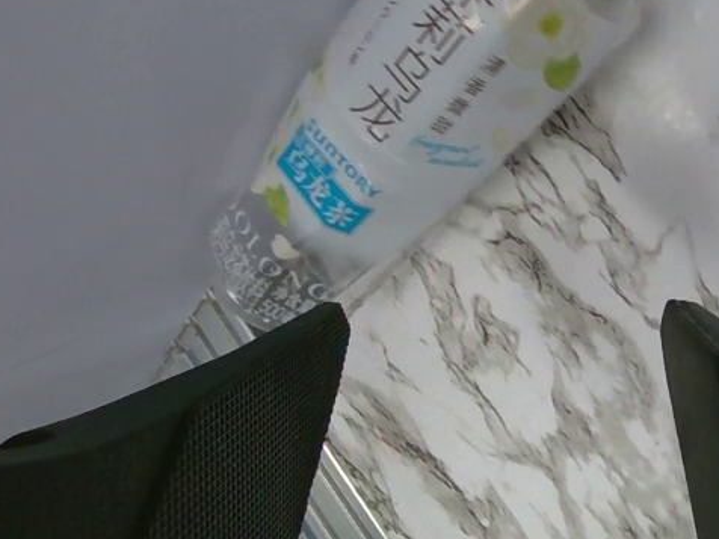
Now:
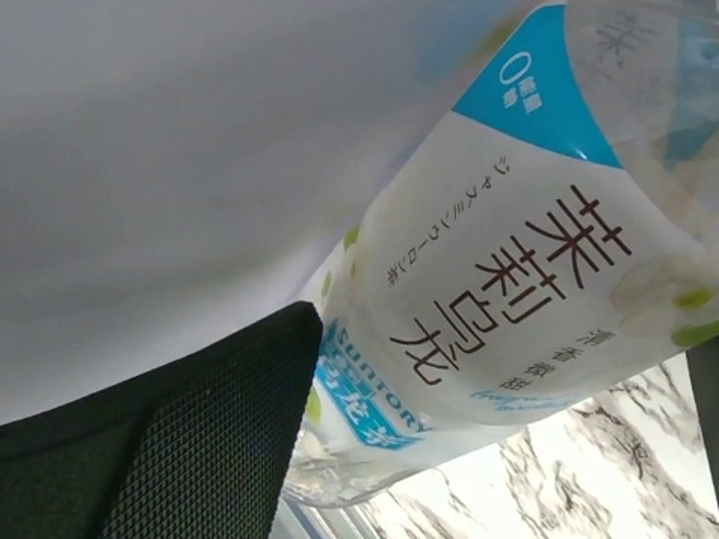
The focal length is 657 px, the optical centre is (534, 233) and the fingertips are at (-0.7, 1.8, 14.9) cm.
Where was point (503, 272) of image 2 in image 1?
[432, 24]
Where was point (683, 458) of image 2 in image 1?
[570, 260]
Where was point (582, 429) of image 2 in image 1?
[494, 258]
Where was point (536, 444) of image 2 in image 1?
[459, 284]
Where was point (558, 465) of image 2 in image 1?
[476, 300]
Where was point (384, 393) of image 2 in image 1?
[343, 166]
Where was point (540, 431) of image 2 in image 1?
[461, 269]
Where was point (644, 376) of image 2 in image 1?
[537, 191]
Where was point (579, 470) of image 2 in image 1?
[492, 298]
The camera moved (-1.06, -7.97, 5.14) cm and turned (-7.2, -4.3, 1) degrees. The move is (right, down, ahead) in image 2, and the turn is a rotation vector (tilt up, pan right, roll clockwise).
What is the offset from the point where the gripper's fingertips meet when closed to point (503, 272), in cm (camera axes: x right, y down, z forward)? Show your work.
Same point in image 1: (432, 24)
Lens distortion: small
Corrected for the turn = (432, 24) rotated by (7.2, 4.3, -1) degrees = (474, -67)
Disparity in y = -67 − 272 = -339 px
Pixels from centre = -67 − 233 = -300 px
Depth = (focal length × move down − pixels from centre × move ahead) / disparity = (657 × (-7.97) − (-300) × 5.14) / (-339) = (-5236.29 − (-1542)) / (-339) = -3694.29 / (-339) = 10.9 cm
Right of the camera = (x − centre x) × depth / focal length = (503 − 534) × 10.9 / 657 = -0.5 cm
Down from the camera = (y − centre y) × depth / focal length = (272 − 233) × 10.9 / 657 = 0.6 cm
Offset = (right, down, depth) − fingertips = (-0.5, 0.6, 10.9) − (-0.7, 1.8, 14.9) = (0.2, -1.2, -4.0) cm
If I closed now, would that point be between the fingertips? no
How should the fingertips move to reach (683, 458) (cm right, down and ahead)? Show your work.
Same point in image 1: (570, 260)
Lens distortion: small
Corrected for the turn = (570, 260) rotated by (7.2, 4.3, -1) degrees = (620, 176)
Disparity in y = 176 − 458 = -282 px
Pixels from centre = 176 − 233 = -57 px
Depth = (focal length × move down − pixels from centre × move ahead) / disparity = (657 × (-7.97) − (-57) × 5.14) / (-282) = (-5236.29 − (-292.98)) / (-282) = -4943.31 / (-282) = 17.5 cm
Right of the camera = (x − centre x) × depth / focal length = (683 − 534) × 17.5 / 657 = 4.0 cm
Down from the camera = (y − centre y) × depth / focal length = (458 − 233) × 17.5 / 657 = 6.0 cm
Offset = (right, down, depth) − fingertips = (4.0, 6.0, 17.5) − (-0.7, 1.8, 14.9) = (4.7, 4.2, 2.6) cm
If I closed now, would that point be between the fingertips? no
